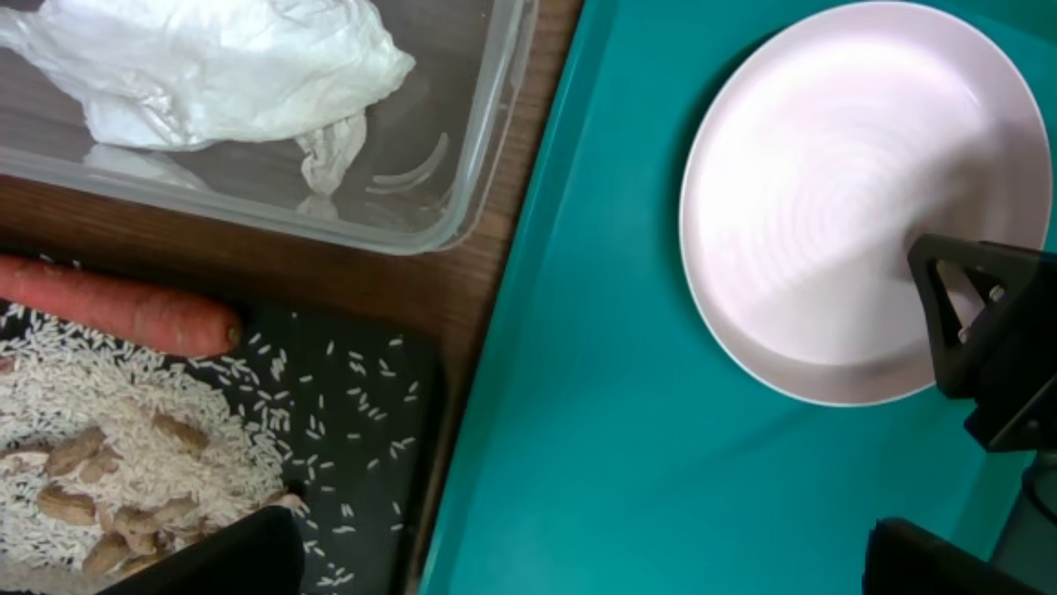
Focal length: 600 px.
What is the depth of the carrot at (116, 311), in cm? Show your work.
True span: about 2.4 cm
Opposite edges: (110, 335), (124, 280)
Span in the image = sqrt((124 - 110)^2 + (335 - 280)^2) = 57 px
Depth = focal length * true span / span in the image = 600 * 2.4 / 57 = 25.3 cm
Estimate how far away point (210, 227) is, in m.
0.265
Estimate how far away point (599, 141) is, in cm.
27.5
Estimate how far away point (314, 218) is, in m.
0.250
